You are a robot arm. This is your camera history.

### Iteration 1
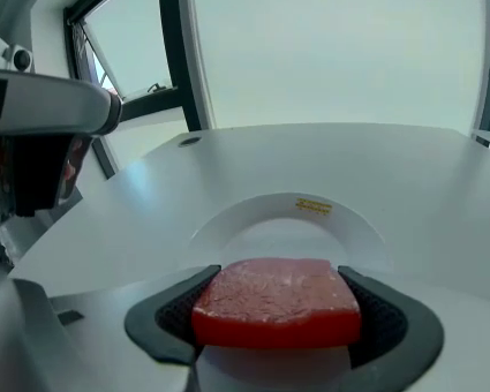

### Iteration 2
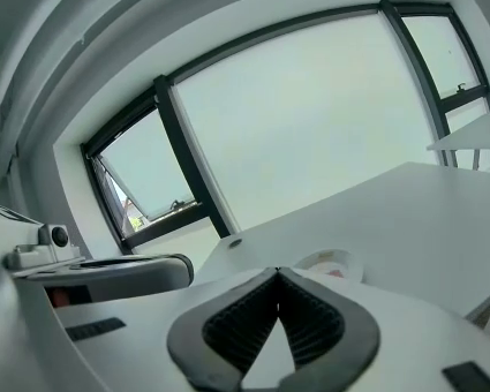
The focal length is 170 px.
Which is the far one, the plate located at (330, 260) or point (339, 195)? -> point (339, 195)
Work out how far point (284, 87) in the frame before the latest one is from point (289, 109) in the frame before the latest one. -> about 85 mm
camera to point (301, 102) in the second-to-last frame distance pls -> about 585 mm
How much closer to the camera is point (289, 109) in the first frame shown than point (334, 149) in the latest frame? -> 290 mm
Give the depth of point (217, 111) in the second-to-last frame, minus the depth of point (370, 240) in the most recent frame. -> 445 mm
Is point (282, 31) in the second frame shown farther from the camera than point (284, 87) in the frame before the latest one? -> yes
